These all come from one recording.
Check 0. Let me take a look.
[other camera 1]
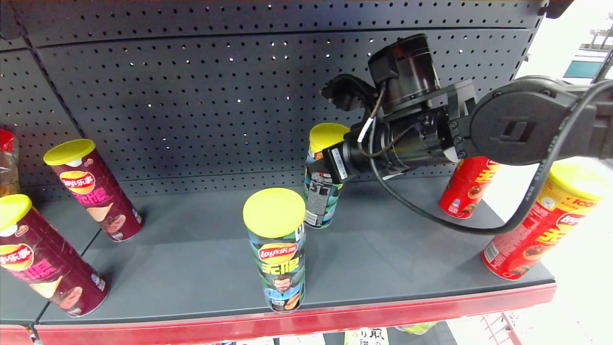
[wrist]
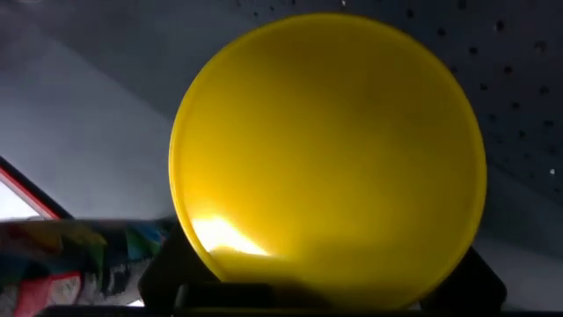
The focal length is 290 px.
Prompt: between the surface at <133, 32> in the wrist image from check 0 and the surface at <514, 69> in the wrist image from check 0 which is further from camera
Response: the surface at <133, 32> in the wrist image from check 0

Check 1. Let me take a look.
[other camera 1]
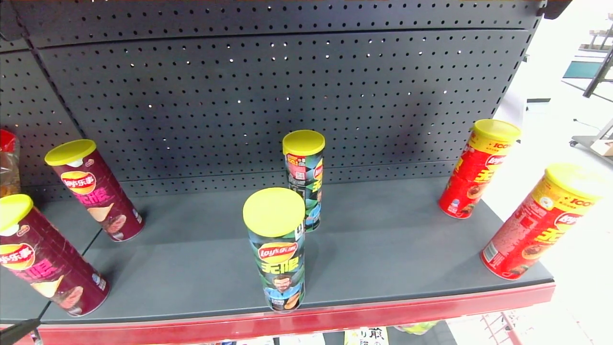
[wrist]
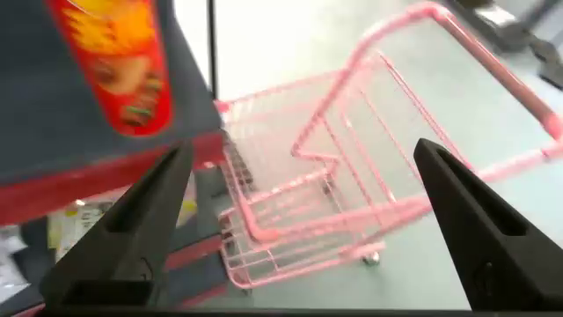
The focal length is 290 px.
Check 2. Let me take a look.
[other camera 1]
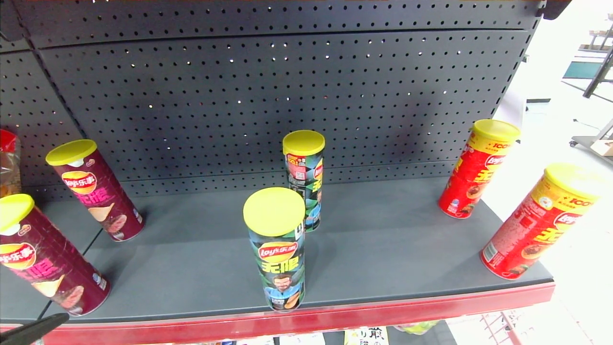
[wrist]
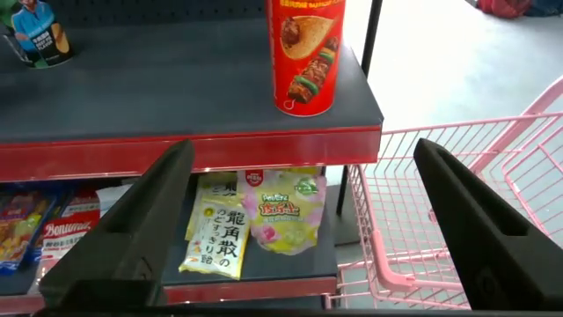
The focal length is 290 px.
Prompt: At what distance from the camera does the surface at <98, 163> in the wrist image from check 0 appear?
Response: 11.7in

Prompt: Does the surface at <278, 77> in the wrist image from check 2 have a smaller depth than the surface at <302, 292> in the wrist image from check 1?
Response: yes

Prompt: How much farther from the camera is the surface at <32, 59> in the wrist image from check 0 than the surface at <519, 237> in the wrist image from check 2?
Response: 10.0in

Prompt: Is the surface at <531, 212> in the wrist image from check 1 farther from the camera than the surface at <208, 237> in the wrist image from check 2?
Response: yes

